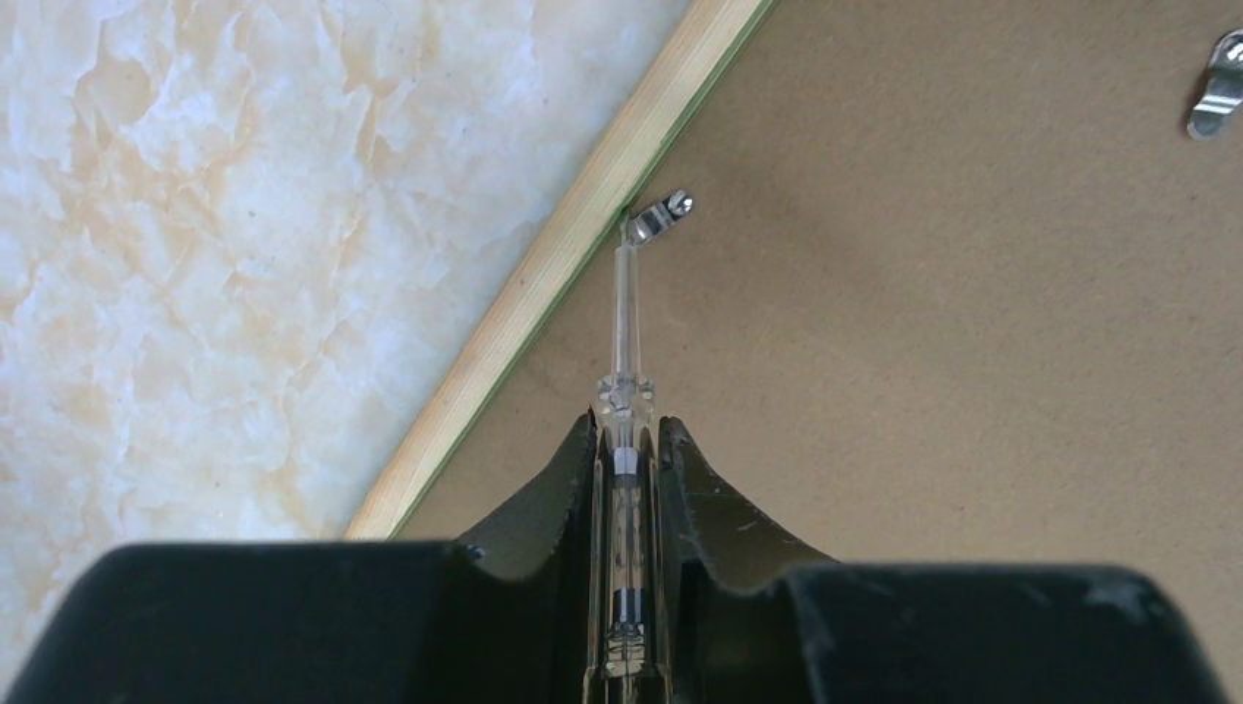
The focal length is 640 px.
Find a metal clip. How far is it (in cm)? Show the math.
Position in the image: (654, 220)
Opposite edges: (626, 239), (690, 198)
Apparent span = √((690 - 626)² + (239 - 198)²) = 76 px
True span ≈ 2.2 cm
Depth = focal length · true span / apparent span = 640 · 2.2 / 76 = 18.5 cm
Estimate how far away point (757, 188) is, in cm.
17.5
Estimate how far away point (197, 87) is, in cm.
22.0
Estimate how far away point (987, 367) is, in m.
0.17
